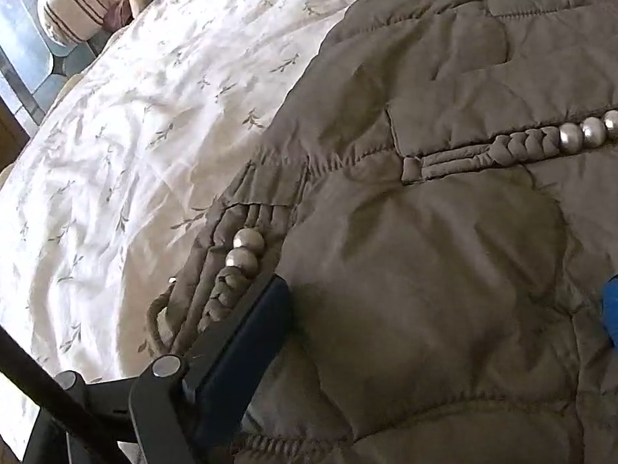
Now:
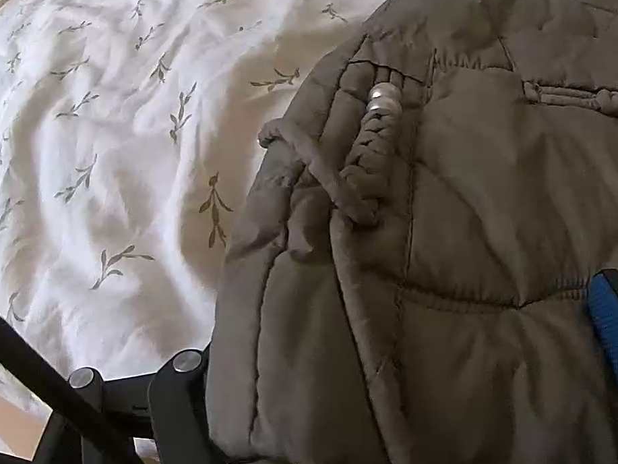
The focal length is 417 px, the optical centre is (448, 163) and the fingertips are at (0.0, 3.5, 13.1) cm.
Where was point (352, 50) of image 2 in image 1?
[234, 188]
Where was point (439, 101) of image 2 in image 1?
[298, 227]
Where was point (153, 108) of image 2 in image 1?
[117, 261]
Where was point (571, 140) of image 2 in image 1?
[435, 226]
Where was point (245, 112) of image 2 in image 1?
[167, 261]
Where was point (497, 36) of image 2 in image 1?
[383, 107]
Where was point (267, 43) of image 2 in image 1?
[183, 184]
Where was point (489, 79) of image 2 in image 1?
[359, 175]
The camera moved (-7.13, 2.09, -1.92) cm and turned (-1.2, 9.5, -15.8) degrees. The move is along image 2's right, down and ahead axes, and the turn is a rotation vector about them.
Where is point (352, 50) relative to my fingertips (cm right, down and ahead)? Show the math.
Same point in image 1: (234, 188)
Lens distortion: too large to triangulate
Depth ≈ 15.3 cm
Right of the camera ≈ -3.7 cm
Down from the camera ≈ -4.4 cm
Offset = (right, down, depth) − fingertips = (-3.7, -4.4, 15.3) − (0.0, 3.5, 13.1) = (-3.7, -7.9, 2.2) cm
If I closed now, would that point be between the fingertips? no
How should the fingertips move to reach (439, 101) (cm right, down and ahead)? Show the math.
Same point in image 1: (298, 227)
Lens distortion: small
With the camera's turn undone = (298, 227) rotated by (1.2, -9.5, 15.8) degrees = (203, 166)
Shift in x = 203 − 439 = -236 px
Pixels from centre = 203 − 448 = -245 px
Depth = (focal length × move right − pixels from centre × move ahead) / shift = (417 × (-7.13) − (-245) × (-1.92)) / (-236) = (-2973.21 − 470.4) / (-236) = -3443.61 / (-236) = 14.6 cm
Right of the camera = (x − centre x) × depth / focal length = (439 − 448) × 14.6 / 417 = -0.3 cm
Down from the camera = (y − centre y) × depth / focal length = (101 − 163) × 14.6 / 417 = -2.2 cm
Offset = (right, down, depth) − fingertips = (-0.3, -2.2, 14.6) − (0.0, 3.5, 13.1) = (-0.3, -5.7, 1.5) cm
If I closed now, would that point be between the fingertips? no
